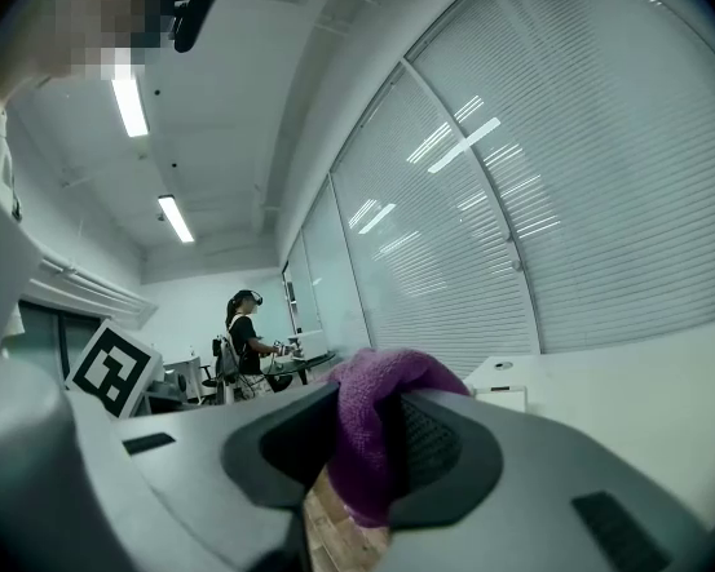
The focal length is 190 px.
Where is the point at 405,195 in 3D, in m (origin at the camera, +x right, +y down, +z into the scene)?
(0.255, -0.485, 0.973)

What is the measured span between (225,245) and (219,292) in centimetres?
104.4

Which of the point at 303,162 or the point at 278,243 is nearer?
the point at 303,162

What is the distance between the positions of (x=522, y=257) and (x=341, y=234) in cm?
132.7

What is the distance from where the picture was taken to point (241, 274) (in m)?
3.808

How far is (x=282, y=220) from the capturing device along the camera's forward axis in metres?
3.437

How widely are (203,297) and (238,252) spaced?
1208 millimetres

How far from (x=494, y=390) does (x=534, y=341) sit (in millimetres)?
377

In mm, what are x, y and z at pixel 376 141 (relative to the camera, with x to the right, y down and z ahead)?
(122, -937, 1087)

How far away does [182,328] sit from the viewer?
9.894ft

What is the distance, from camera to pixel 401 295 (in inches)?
43.88

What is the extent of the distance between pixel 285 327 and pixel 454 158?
4057 millimetres

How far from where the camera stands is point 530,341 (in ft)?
1.747

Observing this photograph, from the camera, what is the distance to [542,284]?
0.501 m

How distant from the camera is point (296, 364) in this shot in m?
1.835

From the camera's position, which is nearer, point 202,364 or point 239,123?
point 239,123

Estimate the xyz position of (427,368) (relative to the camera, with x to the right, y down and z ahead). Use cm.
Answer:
(3.6, 4.3, 9.4)

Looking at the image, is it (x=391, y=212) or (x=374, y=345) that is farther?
(x=374, y=345)

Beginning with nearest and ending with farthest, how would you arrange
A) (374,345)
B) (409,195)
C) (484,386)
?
1. (484,386)
2. (409,195)
3. (374,345)

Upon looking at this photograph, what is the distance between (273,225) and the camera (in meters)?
4.183

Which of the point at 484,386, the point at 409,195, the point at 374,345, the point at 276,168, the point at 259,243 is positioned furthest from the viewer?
the point at 259,243

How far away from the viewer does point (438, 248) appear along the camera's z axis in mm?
849

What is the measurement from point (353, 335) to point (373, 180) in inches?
49.15
